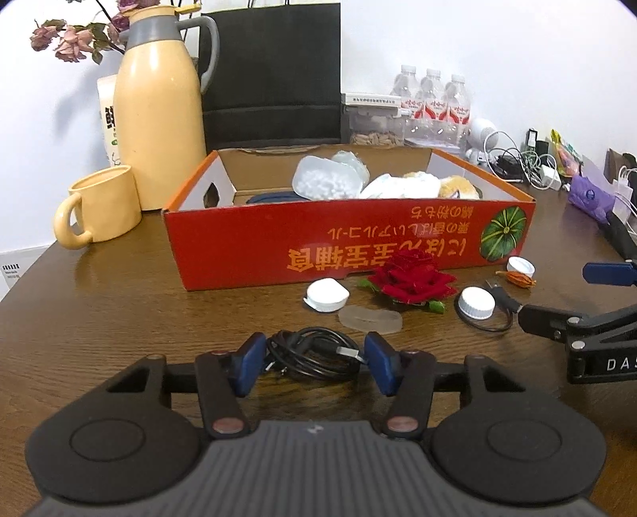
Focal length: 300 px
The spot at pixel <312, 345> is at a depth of 0.155 m.
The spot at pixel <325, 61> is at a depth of 0.429 m.
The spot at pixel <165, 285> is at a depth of 0.237 m.
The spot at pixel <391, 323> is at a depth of 0.197 m.
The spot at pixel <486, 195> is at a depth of 0.303 m.
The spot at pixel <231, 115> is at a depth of 0.469 m.
